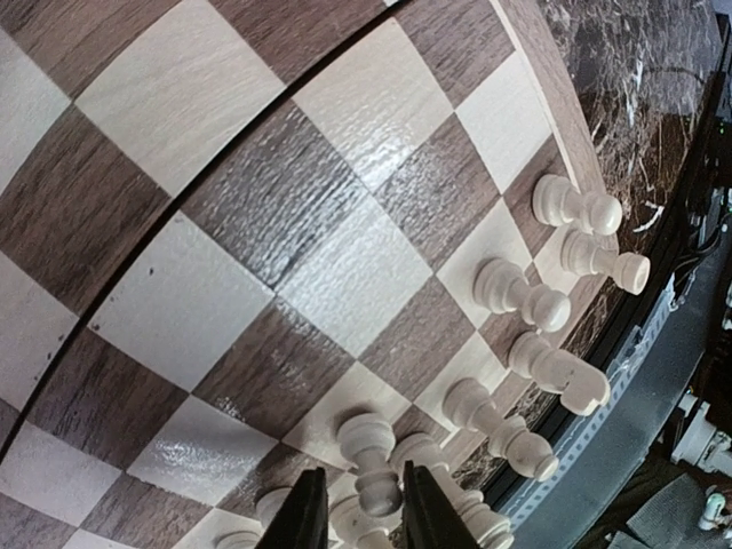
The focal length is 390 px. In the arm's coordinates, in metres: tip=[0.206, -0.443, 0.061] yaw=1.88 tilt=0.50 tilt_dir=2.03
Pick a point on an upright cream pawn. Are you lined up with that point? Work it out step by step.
Upright cream pawn: pixel (372, 439)
Spot straight below the gripper: (365, 484)
Gap right in the picture: about 0.007 m
Gap up in the picture: about 0.007 m
Picture right, in the arm's axes = (cos(yaw), sin(yaw)) = (cos(1.88), sin(1.88)) = (-0.304, 0.953)
Picture up, in the arm's axes = (-sin(yaw), cos(yaw)) = (-0.953, -0.304)
Move = gap right * picture right + gap up * picture up = 0.007 * (-0.304, 0.953) + 0.007 * (-0.953, -0.304) = (-0.009, 0.005) m
Goal = tip + move = (0.206, -0.443) + (-0.009, 0.005) = (0.197, -0.438) m
Length of the move = sqrt((-0.009)^2 + 0.005^2) = 0.010 m
Lined up (within 0.02 m)? 0.010 < 0.02, so yes
